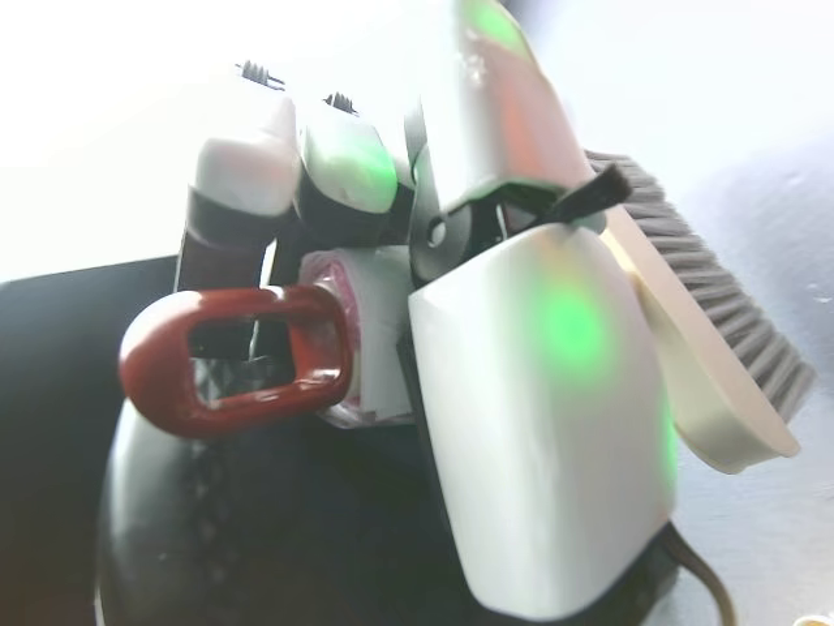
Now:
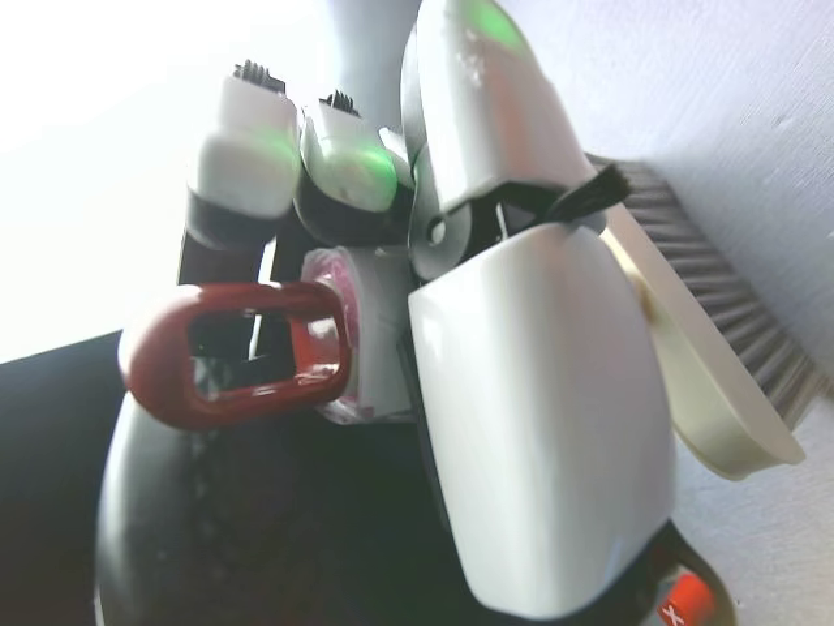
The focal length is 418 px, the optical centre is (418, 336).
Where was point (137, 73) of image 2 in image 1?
[235, 18]
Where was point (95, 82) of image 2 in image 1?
[198, 24]
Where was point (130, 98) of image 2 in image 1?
[227, 41]
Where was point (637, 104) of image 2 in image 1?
[692, 126]
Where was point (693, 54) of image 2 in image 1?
[750, 93]
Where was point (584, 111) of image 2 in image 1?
[643, 119]
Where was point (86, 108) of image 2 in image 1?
[187, 47]
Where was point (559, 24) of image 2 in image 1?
[638, 29]
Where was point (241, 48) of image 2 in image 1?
[332, 3]
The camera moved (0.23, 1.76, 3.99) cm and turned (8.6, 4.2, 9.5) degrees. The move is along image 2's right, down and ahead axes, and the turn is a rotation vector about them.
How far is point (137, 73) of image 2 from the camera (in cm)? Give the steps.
Match in image 1: (235, 18)
Lens distortion: too large to triangulate
Depth by eye ~ 26.5 cm
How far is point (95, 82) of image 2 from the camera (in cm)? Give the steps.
Match in image 1: (198, 24)
Lens distortion: too large to triangulate
Depth by eye ~ 25.6 cm
